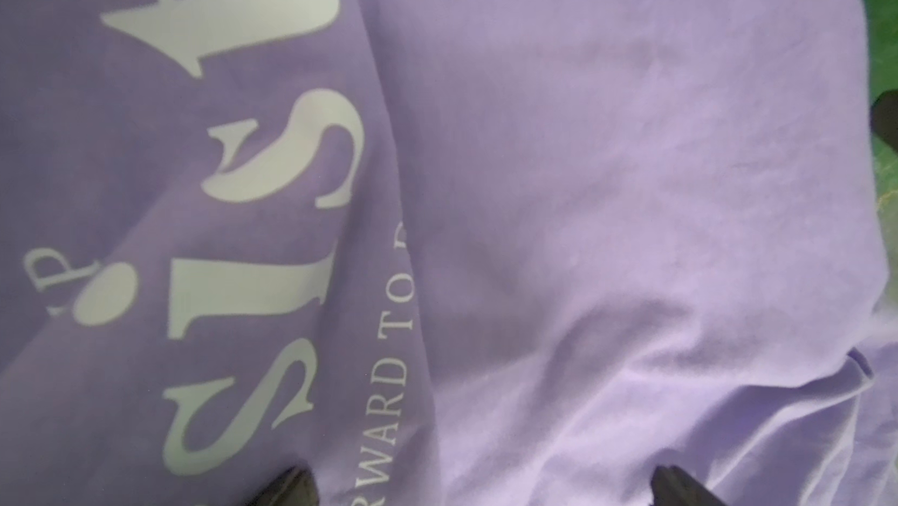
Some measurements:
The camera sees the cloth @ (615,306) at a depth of 12 centimetres.
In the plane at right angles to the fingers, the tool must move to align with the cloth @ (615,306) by 5 centimetres right and 2 centimetres up.
